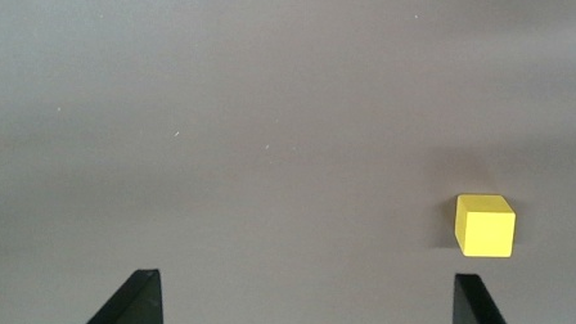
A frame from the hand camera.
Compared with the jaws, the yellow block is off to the right.
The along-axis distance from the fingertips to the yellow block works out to 326mm.
